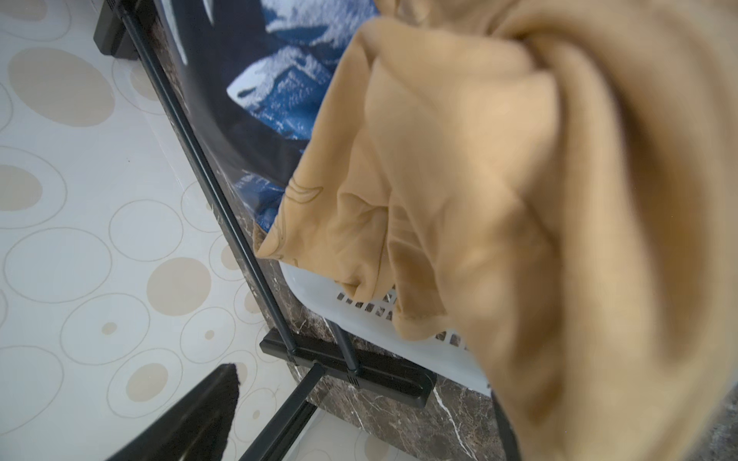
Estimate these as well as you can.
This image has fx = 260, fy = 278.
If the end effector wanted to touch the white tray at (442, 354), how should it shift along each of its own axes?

right by 5.3 centimetres, down by 6.7 centimetres, forward by 6.3 centimetres

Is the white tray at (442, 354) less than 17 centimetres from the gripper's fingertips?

yes

